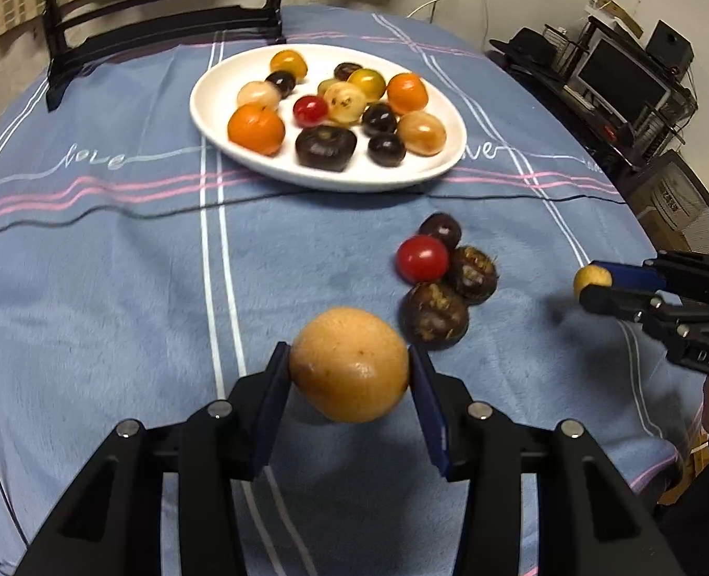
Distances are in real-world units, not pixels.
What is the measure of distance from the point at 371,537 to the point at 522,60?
1.370 m

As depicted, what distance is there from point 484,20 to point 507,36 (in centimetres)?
15.9

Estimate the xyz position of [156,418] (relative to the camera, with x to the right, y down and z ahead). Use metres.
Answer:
(-0.102, 0.070, 0.133)

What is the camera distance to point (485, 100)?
0.361 meters

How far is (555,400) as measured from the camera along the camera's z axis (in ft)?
0.599

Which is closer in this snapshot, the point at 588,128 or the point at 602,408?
the point at 602,408

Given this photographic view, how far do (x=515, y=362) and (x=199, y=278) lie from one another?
0.685 ft

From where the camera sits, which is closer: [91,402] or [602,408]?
[91,402]

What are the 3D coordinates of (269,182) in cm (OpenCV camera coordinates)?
(-6.2, -7.7, 22.0)

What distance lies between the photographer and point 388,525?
0.130m

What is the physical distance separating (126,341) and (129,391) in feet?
0.096

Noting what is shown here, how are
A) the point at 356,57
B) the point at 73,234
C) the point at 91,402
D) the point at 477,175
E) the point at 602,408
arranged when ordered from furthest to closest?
the point at 356,57, the point at 477,175, the point at 602,408, the point at 73,234, the point at 91,402

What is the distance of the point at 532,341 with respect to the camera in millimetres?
201

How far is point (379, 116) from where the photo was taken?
0.248 meters

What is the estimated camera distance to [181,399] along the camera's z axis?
0.142m

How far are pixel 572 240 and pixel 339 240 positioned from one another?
9.22 inches

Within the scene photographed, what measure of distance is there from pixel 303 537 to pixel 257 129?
25.0 centimetres

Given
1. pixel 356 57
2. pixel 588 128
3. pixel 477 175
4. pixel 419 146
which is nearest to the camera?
pixel 419 146

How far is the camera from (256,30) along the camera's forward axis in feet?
1.270

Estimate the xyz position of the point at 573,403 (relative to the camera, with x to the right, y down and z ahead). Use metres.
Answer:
(0.160, 0.088, 0.183)

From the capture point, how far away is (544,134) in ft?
1.166

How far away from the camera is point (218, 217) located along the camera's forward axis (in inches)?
7.95

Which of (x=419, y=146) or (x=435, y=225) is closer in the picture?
(x=435, y=225)
